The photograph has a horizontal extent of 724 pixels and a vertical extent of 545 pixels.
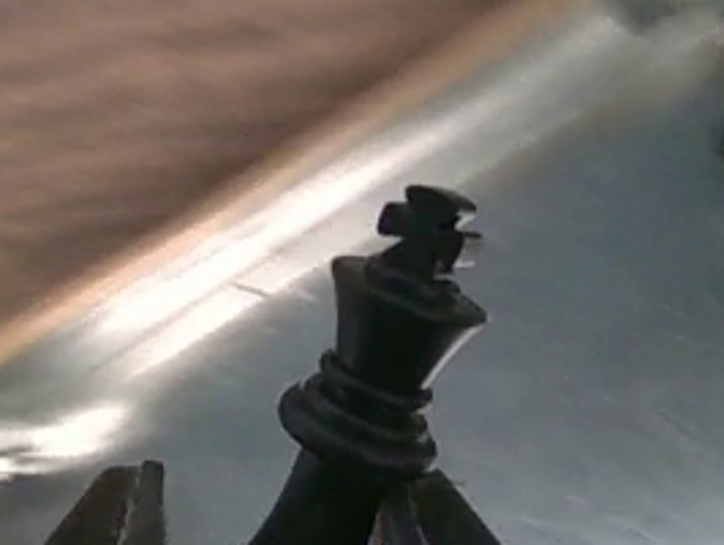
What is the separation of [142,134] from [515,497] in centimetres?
10.5

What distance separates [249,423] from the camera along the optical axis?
8.26 inches

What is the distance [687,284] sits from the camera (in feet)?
0.609

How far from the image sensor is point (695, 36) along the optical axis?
7.35 inches

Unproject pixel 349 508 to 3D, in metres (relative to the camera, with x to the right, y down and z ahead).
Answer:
(-0.001, 0.018, 0.085)

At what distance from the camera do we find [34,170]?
234mm

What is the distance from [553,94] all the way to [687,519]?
2.94 inches

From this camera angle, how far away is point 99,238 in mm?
228

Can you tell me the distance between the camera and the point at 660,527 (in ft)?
0.611

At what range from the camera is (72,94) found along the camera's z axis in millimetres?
232

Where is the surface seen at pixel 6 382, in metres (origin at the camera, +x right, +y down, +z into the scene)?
(-0.061, 0.019, 0.180)

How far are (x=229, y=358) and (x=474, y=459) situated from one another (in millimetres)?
51

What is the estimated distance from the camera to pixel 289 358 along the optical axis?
208 mm

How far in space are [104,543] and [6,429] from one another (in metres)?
0.141

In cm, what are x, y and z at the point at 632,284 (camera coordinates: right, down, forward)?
(4.6, 0.2, 18.8)

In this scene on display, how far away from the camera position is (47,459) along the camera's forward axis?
225 millimetres

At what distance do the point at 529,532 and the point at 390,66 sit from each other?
0.089 m

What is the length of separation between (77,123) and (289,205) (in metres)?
0.083
